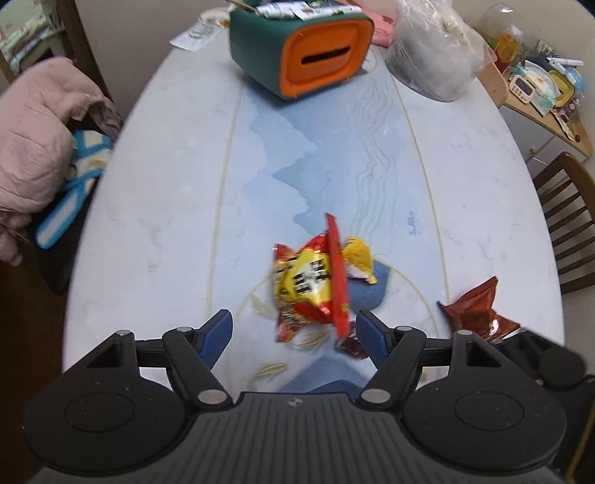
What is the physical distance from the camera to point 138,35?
615 millimetres

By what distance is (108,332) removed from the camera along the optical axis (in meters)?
0.260

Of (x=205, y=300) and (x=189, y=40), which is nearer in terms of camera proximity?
(x=205, y=300)

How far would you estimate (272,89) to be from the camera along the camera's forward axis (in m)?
0.363

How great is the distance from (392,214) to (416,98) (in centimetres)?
29.4

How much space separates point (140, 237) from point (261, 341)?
0.192 m

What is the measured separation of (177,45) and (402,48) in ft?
1.528

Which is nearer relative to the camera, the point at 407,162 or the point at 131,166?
the point at 131,166

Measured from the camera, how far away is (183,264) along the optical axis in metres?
0.299

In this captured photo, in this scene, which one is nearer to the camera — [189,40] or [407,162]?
[407,162]

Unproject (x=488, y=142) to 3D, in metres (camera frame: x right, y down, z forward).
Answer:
(0.404, -0.221, 0.444)

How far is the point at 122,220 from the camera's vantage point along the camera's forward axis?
0.308m

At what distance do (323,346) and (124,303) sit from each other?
0.232 metres

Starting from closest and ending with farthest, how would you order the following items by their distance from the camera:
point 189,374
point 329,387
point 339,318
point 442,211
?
1. point 189,374
2. point 339,318
3. point 329,387
4. point 442,211

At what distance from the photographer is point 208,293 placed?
292 mm

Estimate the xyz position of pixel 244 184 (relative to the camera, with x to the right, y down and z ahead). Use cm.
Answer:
(-6.3, -8.1, 34.3)

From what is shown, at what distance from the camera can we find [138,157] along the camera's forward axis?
0.342 m

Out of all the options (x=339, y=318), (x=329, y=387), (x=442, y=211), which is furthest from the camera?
(x=442, y=211)

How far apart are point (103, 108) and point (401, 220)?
0.921 m

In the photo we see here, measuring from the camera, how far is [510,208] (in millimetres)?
388

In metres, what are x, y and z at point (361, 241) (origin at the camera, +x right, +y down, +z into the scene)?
(0.067, -0.007, 0.273)

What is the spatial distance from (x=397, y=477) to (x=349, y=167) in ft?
1.225

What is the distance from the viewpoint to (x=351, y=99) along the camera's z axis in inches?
16.75
